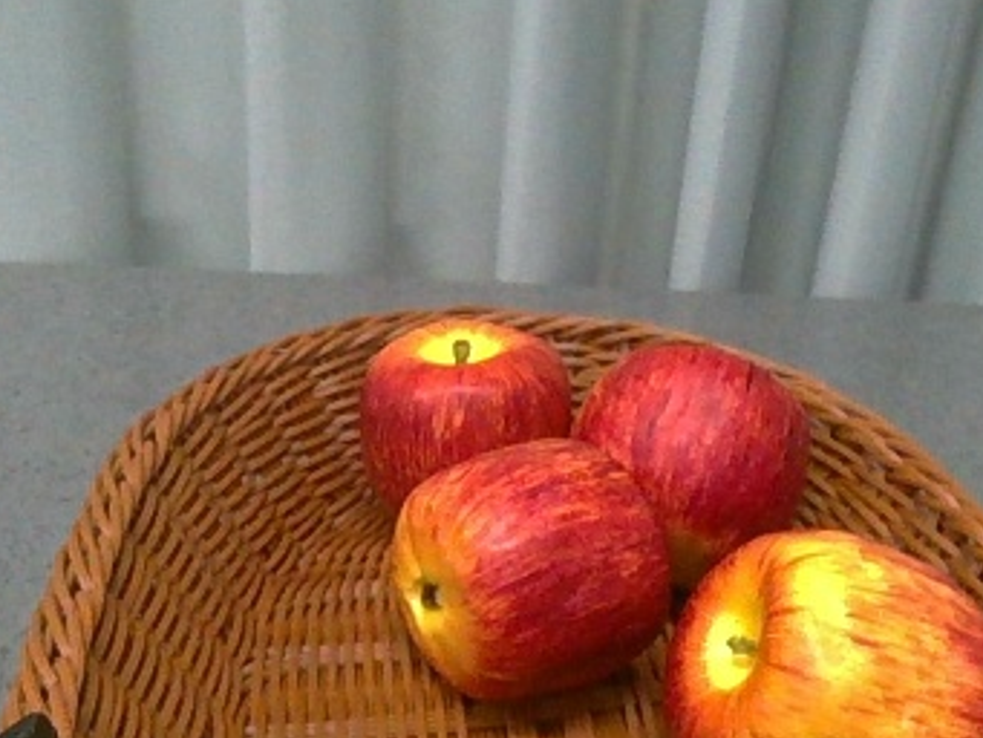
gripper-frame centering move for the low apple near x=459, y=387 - 0.1 cm to the right, 7.6 cm down
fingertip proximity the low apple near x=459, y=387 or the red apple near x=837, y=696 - the red apple
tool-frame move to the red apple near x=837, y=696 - 7.5 cm to the right, 8.7 cm down, 10.3 cm forward
